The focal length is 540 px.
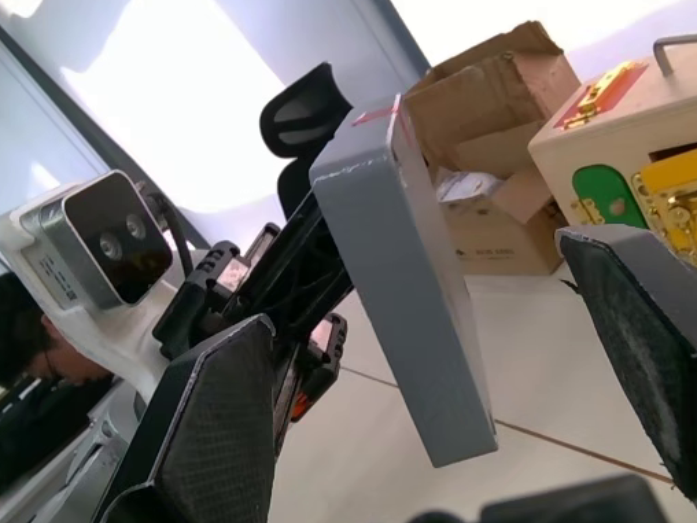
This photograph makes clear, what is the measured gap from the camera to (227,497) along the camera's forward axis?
0.075 m

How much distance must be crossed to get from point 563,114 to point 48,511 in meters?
0.482

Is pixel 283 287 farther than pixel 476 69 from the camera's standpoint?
No

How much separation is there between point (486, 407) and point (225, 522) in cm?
6.0

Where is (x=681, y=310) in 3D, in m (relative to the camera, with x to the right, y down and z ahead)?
(0.040, 0.006, 0.063)

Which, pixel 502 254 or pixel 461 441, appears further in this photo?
pixel 502 254

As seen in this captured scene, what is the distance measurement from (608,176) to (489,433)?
37.4 centimetres

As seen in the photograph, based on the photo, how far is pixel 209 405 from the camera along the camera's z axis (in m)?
0.078

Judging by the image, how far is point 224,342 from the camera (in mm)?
92

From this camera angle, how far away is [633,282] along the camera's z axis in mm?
70

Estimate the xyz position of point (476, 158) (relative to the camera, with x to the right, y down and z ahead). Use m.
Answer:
(0.148, -0.118, 0.613)

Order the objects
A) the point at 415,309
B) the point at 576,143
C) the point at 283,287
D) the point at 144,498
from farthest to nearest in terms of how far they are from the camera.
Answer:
1. the point at 576,143
2. the point at 283,287
3. the point at 415,309
4. the point at 144,498

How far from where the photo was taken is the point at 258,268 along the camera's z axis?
170 mm

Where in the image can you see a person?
(15, 341)

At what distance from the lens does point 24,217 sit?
0.164 metres

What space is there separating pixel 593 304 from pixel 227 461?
6.3cm

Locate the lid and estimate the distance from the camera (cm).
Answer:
(405, 304), 10.3 cm

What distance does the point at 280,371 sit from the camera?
0.176m

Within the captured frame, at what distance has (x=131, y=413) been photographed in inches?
7.81
